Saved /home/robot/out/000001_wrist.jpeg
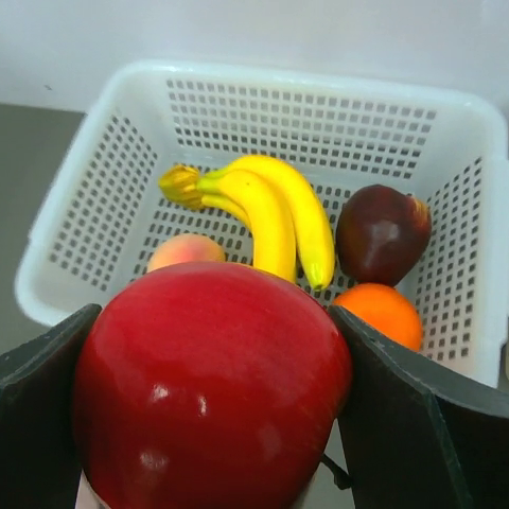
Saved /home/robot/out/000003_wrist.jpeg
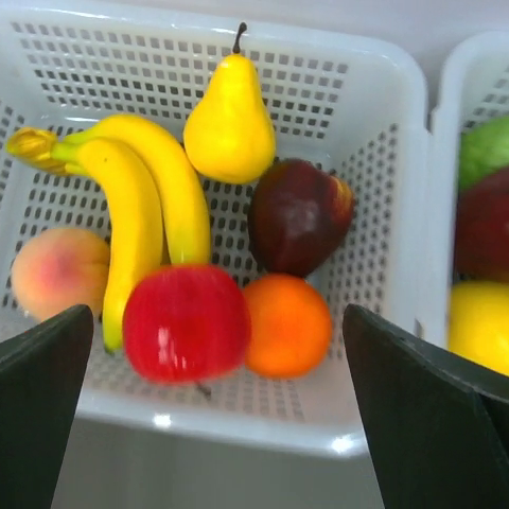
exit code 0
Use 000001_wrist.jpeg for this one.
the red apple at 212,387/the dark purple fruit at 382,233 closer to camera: the red apple
